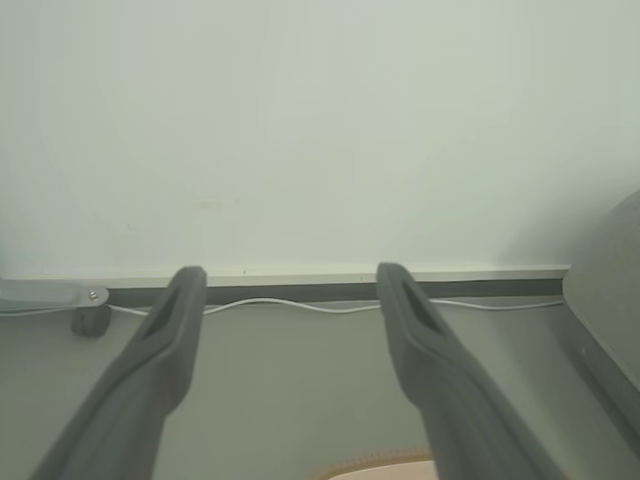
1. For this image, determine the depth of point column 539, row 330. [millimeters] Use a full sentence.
In camera coordinates, point column 539, row 330 has a depth of 801 millimeters.
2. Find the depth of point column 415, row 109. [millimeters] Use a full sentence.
Point column 415, row 109 sits 613 millimeters from the camera.
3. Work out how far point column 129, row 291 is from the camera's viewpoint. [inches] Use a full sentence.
From the lens, point column 129, row 291 is about 28.9 inches away.
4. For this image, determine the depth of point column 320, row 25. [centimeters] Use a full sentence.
The camera sees point column 320, row 25 at a depth of 52.9 centimeters.
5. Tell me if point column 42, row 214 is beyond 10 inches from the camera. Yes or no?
yes
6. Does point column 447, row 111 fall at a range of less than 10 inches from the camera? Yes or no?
no
